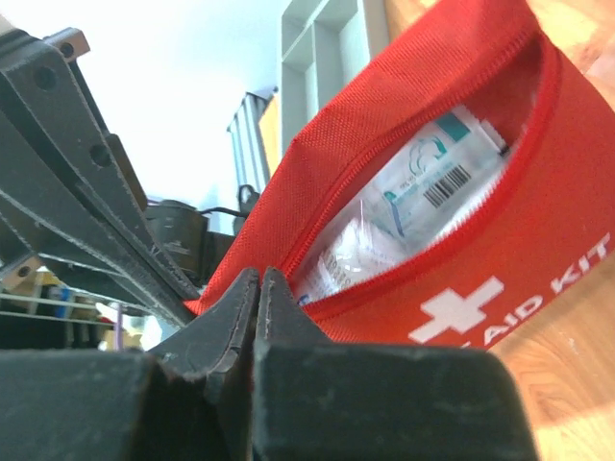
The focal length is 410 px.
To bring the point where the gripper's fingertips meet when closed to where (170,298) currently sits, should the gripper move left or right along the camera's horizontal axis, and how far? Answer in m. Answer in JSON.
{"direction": "left", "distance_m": 0.036}

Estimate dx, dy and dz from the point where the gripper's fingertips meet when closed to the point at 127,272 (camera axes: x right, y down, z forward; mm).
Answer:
(-52, -1, 6)

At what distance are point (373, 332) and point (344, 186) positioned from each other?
5.4 cm

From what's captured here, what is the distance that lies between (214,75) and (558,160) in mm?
574

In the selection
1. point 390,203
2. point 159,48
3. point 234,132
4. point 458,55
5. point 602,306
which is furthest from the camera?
point 234,132

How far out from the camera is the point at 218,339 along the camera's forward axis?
82mm

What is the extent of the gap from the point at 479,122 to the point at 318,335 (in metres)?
0.098

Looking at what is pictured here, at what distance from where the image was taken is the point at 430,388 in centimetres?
3.3

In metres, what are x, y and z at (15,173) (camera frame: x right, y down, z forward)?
(-0.103, -0.020, 0.136)

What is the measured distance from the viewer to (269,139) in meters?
0.550

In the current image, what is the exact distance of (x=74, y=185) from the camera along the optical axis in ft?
0.492

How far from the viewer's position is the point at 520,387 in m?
0.219

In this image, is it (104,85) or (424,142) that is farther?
(104,85)

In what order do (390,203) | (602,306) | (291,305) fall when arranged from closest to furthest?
(291,305), (390,203), (602,306)

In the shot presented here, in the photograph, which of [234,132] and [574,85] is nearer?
[574,85]

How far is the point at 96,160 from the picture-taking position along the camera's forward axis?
157 mm

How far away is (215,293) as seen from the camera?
0.157 meters

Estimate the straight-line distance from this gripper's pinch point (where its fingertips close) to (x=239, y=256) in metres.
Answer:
0.014

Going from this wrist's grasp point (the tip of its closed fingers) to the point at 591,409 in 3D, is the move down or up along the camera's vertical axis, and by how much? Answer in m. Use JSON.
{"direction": "down", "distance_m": 0.063}

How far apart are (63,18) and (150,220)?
32.2cm

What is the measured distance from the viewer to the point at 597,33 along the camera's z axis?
0.225 metres

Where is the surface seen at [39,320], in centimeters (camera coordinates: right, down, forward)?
(-275.0, 92.5, 400.2)

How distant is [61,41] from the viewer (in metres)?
0.154

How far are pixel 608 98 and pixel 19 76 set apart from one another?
0.852ft

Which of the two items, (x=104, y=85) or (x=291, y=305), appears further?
(x=104, y=85)

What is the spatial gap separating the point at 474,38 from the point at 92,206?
5.67 inches

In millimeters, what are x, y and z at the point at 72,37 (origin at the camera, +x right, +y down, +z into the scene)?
(-94, -77, 157)
